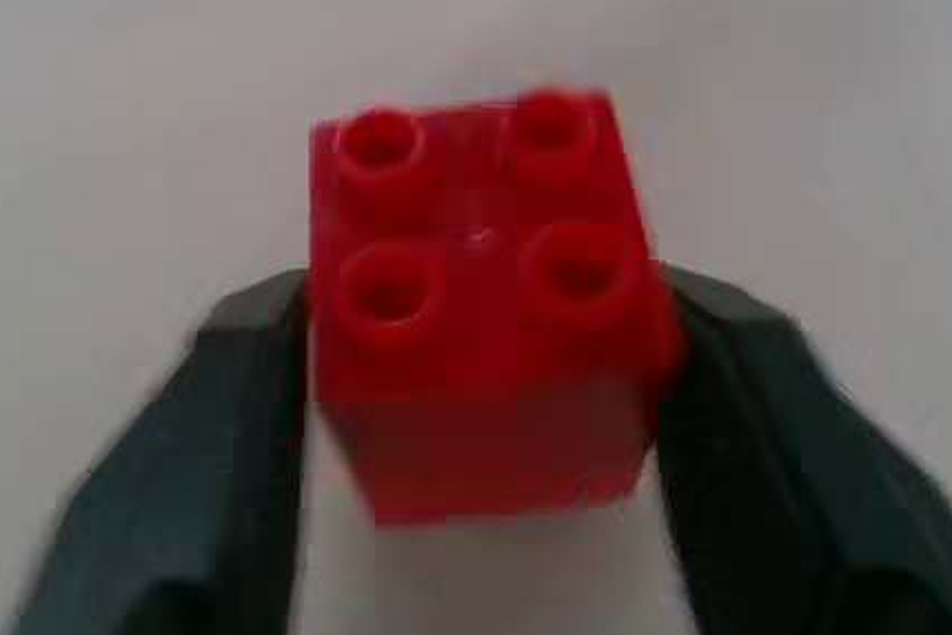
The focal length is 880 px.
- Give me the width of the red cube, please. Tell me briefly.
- 3.2 centimeters
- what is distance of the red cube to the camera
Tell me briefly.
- It's 7.8 centimeters away.
